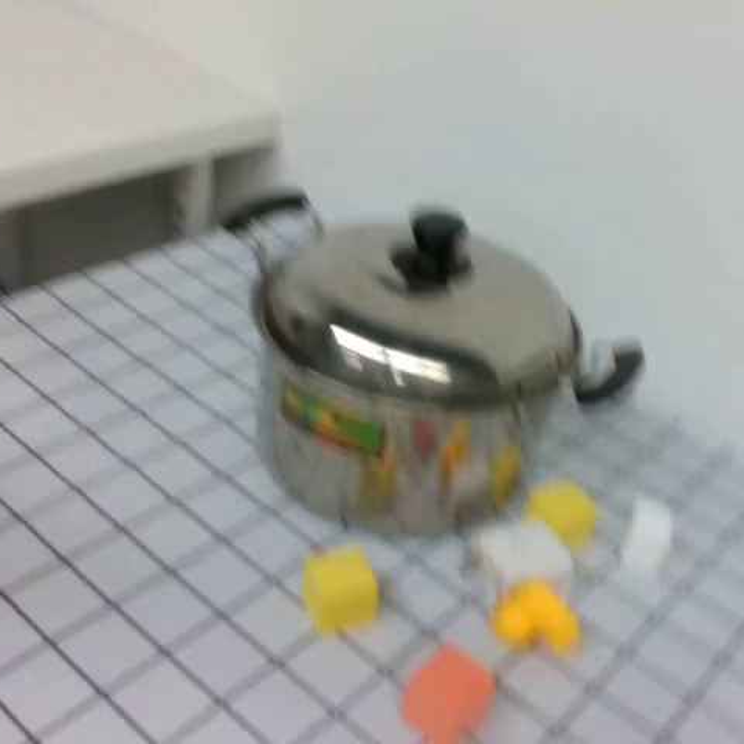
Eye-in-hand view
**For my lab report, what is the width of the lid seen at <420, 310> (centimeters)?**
12.0 centimeters

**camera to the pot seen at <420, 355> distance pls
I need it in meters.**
0.560 meters

